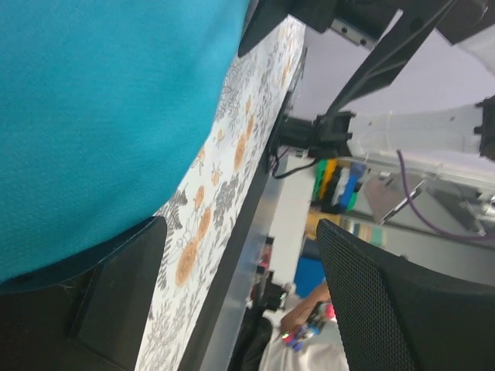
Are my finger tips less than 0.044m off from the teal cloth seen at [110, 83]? no
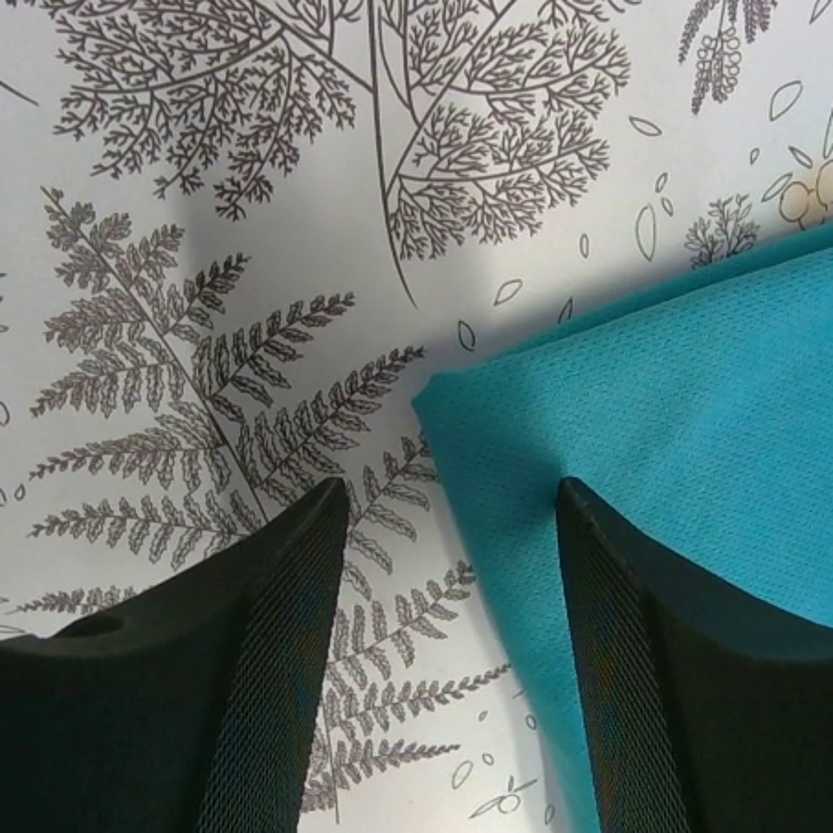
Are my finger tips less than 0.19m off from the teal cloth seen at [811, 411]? yes
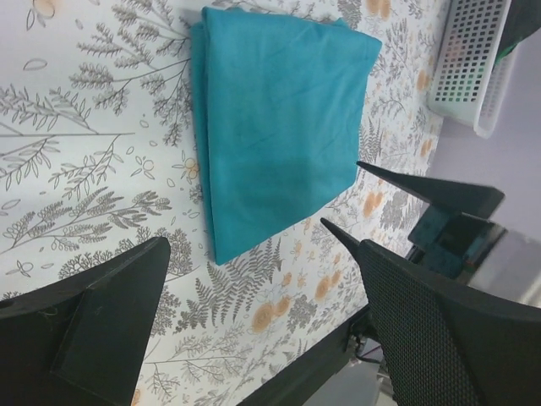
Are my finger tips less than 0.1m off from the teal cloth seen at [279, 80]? no
